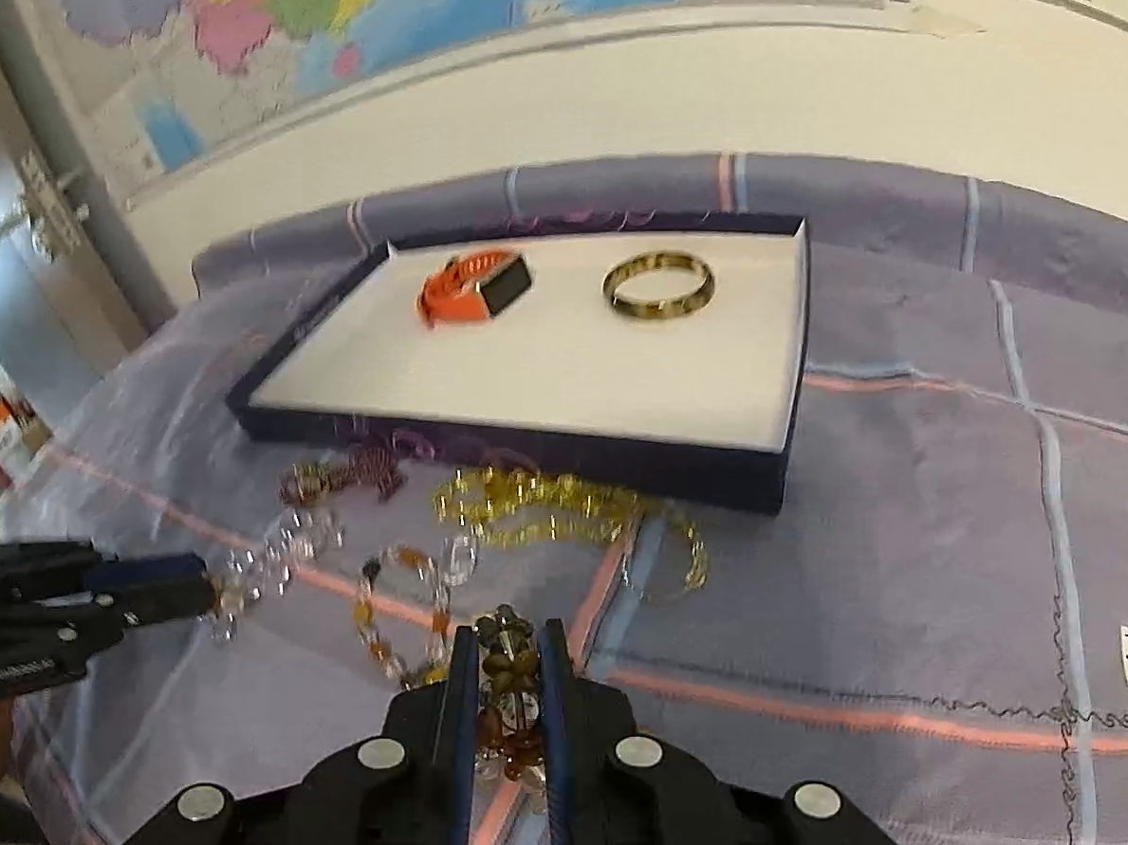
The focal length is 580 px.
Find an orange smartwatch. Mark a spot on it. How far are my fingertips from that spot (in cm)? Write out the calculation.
Where the fingertips would meet: at (508, 659), depth ~ 12.9 cm
Orange smartwatch: at (476, 286), depth ~ 31.5 cm
Ahead = object depth - fingertip depth = 31.5 - 12.9 = 18.6 cm
Right of the fingertips ~ -1.6 cm
Down from the fingertips ~ -15.7 cm
Straight-line distance = sqrt(ahead**2 + right**2 + down**2) = sqrt(18.6**2 + (-1.6)**2 + (-15.7)**2) = 24.4 cm
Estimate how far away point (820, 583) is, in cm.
16.7
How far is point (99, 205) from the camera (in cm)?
63.6
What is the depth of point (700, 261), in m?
0.291
